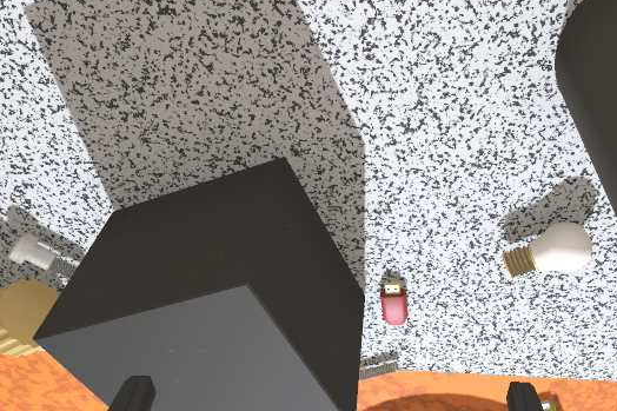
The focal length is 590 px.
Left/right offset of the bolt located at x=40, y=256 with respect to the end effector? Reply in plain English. Roughly 0.163 m left.
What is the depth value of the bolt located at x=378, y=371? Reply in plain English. I'd estimate 0.351 m.
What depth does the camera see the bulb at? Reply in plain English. That's 0.270 m.
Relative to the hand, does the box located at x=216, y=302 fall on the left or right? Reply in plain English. I'm going with left.
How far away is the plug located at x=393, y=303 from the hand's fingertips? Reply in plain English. Roughly 0.188 m.
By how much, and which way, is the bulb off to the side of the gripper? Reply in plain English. Maybe 0.089 m right.
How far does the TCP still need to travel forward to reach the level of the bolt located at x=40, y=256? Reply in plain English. 0.139 m more.
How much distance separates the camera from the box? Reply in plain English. Approximately 0.210 m.
